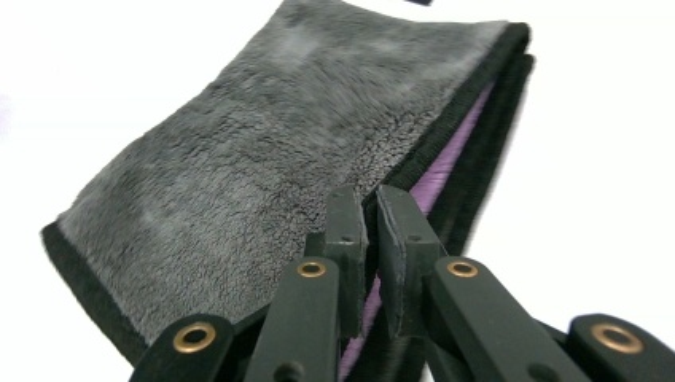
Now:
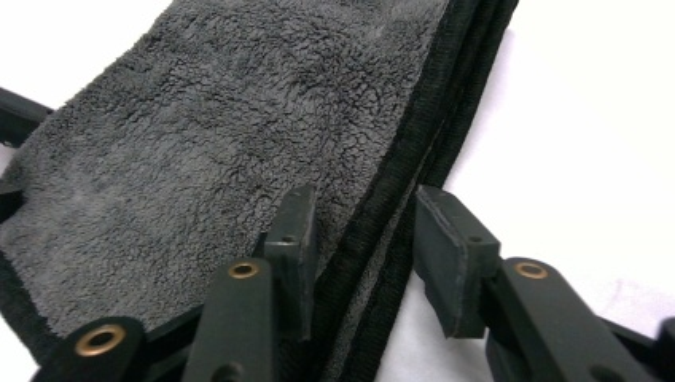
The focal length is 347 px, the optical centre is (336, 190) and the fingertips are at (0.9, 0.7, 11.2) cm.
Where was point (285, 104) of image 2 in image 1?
[324, 146]
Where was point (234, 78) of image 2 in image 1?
[284, 127]
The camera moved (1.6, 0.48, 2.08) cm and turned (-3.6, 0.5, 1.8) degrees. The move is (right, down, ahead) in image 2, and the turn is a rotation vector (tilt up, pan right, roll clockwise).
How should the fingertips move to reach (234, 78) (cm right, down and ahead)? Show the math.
In image 1: (284, 127)
Lens distortion: small
Without the rotation = (284, 127) rotated by (3.6, -0.5, -1.8) degrees = (278, 106)
Disparity in x = 278 − 234 = 44 px
Pixels from centre = 278 − 336 = -58 px
Depth = (focal length × move right − pixels from centre × move ahead) / disparity = (347 × 1.6 − (-58) × 2.08) / 44 = (555.2 − (-120.64)) / 44 = 675.84 / 44 = 15.4 cm
Right of the camera = (x − centre x) × depth / focal length = (234 − 336) × 15.4 / 347 = -4.5 cm
Down from the camera = (y − centre y) × depth / focal length = (78 − 190) × 15.4 / 347 = -5.0 cm
From the fingertips = (right, down, depth) − fingertips = (-4.5, -5.0, 15.4) − (0.9, 0.7, 11.2) = (-5.4, -5.7, 4.2) cm
Between the fingers? no
